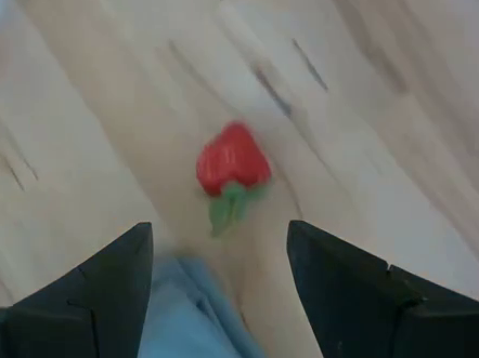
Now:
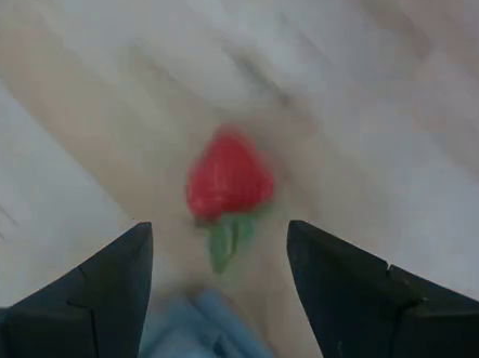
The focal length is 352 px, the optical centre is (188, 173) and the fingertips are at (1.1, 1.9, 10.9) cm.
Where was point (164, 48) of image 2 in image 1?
[195, 48]
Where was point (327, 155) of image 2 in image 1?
[316, 157]
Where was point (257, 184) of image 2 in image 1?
[257, 171]
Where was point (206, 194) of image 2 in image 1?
[214, 172]
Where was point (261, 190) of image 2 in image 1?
[260, 176]
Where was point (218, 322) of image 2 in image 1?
[202, 287]
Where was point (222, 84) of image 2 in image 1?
[238, 87]
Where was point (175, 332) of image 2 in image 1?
[165, 287]
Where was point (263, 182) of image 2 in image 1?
[263, 170]
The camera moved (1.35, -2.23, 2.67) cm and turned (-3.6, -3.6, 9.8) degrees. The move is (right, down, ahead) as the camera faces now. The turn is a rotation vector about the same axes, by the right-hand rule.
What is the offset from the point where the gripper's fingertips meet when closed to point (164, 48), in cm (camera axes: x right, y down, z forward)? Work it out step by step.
In image 1: (195, 48)
Lens distortion: small
With the camera's turn undone = (195, 48) rotated by (3.6, 3.6, -9.8) degrees = (194, 21)
Shift in x = 194 - 164 = 30 px
Pixels from centre = 194 - 188 = 6 px
Depth = (focal length * move right - pixels from centre * move ahead) / shift = (352 * 1.35 - 6 * 2.67) / 30 = (475.2 - 16.02) / 30 = 459.18 / 30 = 15.3 cm
Right of the camera = (x - centre x) * depth / focal length = (164 - 188) * 15.3 / 352 = -1.0 cm
Down from the camera = (y - centre y) * depth / focal length = (48 - 173) * 15.3 / 352 = -5.4 cm
Offset = (right, down, depth) - fingertips = (-1.0, -5.4, 15.3) - (1.1, 1.9, 10.9) = (-2.1, -7.3, 4.4) cm
If I closed now, would that point be between the fingertips? no
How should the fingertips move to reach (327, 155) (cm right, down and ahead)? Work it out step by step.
In image 1: (316, 157)
Lens distortion: small
With the camera's turn undone = (316, 157) rotated by (3.6, 3.6, -9.8) degrees = (336, 110)
Shift in y = 110 - 155 = -45 px
Pixels from centre = 110 - 173 = -63 px
Depth = (focal length * move down - pixels from centre * move ahead) / shift = (352 * (-2.23) - (-63) * 2.67) / (-45) = (-784.96 - (-168.21)) / (-45) = -616.75 / (-45) = 13.7 cm
Right of the camera = (x - centre x) * depth / focal length = (327 - 188) * 13.7 / 352 = 5.4 cm
Down from the camera = (y - centre y) * depth / focal length = (155 - 173) * 13.7 / 352 = -0.7 cm
Offset = (right, down, depth) - fingertips = (5.4, -0.7, 13.7) - (1.1, 1.9, 10.9) = (4.3, -2.6, 2.8) cm
If I closed now, would that point be between the fingertips? no
